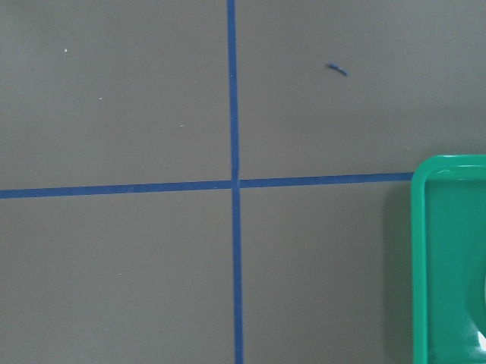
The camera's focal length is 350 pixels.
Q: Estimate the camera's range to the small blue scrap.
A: approximately 433 millimetres
